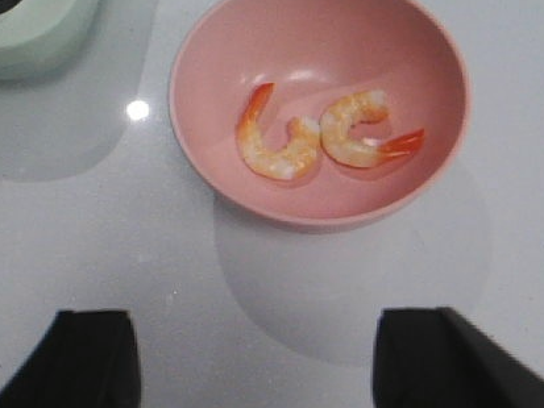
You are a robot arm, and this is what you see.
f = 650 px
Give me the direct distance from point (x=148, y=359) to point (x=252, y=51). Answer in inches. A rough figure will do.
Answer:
6 inches
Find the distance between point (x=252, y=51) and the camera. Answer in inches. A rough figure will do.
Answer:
13 inches
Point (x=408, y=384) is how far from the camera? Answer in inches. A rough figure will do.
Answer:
4 inches
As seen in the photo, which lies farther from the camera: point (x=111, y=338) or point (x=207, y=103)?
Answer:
point (x=207, y=103)
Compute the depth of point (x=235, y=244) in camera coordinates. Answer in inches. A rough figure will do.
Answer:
13 inches
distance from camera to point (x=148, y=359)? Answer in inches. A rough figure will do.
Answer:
12 inches
